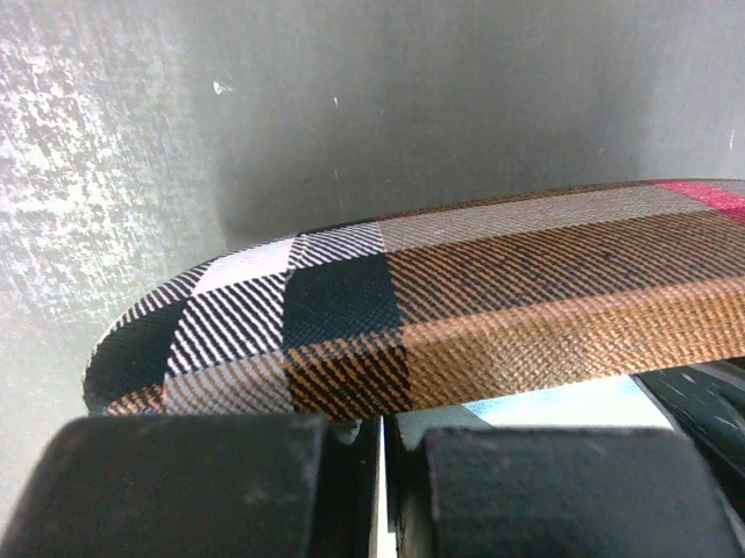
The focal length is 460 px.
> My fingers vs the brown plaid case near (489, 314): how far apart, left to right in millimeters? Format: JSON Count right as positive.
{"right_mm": 15}
